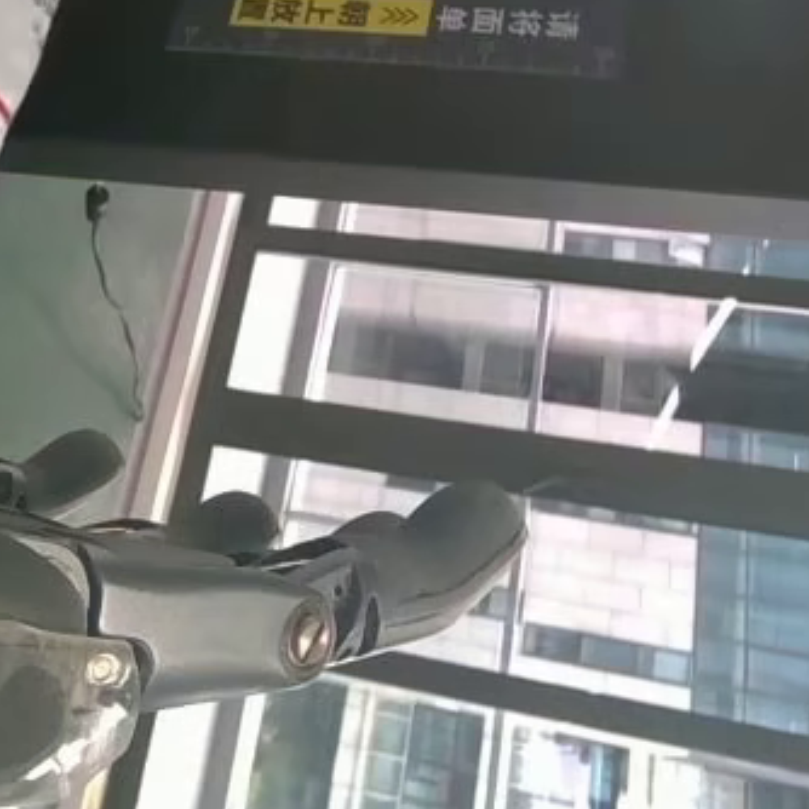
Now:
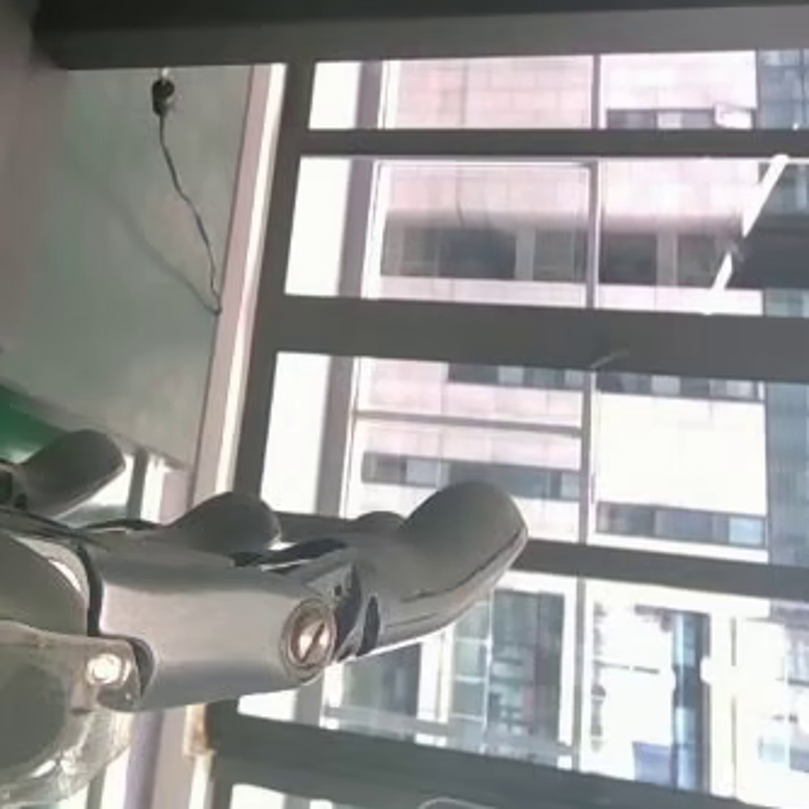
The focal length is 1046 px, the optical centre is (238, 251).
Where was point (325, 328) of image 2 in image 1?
[263, 427]
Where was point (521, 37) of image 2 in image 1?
[455, 192]
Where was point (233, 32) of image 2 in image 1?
[168, 154]
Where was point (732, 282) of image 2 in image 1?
[675, 415]
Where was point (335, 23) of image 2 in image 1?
[272, 156]
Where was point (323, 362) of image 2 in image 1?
[259, 459]
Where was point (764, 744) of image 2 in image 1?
out of view
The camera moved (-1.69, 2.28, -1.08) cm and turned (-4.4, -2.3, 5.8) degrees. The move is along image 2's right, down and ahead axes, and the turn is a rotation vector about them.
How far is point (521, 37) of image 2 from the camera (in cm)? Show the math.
Same point in image 1: (455, 192)
Lens distortion: small
Corrected for the turn = (455, 192) rotated by (4.4, 2.3, -5.8) degrees = (490, 86)
Shift in y = 86 - 37 = 49 px
Pixels from centre = 86 - 251 = -165 px
Depth = (focal length × move down - pixels from centre × move ahead) / shift = (1046 × 2.28 - (-165) × (-1.08)) / 49 = (2384.88 - 178.2) / 49 = 2206.68 / 49 = 45.0 cm
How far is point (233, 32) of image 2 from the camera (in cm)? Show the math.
Same point in image 1: (168, 154)
Lens distortion: small
Corrected for the turn = (168, 154) rotated by (4.4, 2.3, -5.8) degrees = (196, 78)
Shift in y = 78 - 32 = 46 px
Pixels from centre = 78 - 251 = -173 px
Depth = (focal length × move down - pixels from centre × move ahead) / shift = (1046 × 2.28 - (-173) × (-1.08)) / 46 = (2384.88 - 186.84) / 46 = 2198.04 / 46 = 47.8 cm
